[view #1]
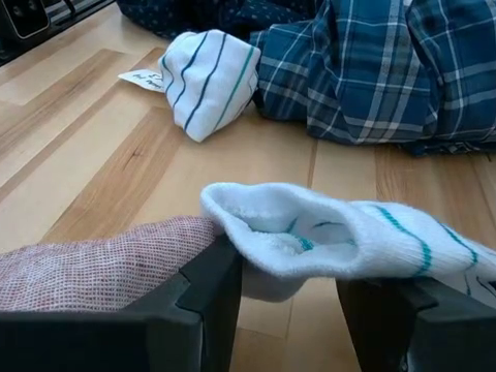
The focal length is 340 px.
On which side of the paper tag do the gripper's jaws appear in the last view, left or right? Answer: right
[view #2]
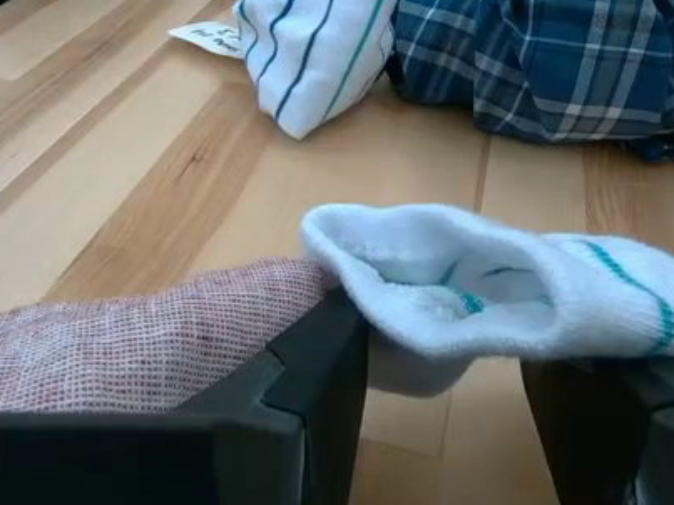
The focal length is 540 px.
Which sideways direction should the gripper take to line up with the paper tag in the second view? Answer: left
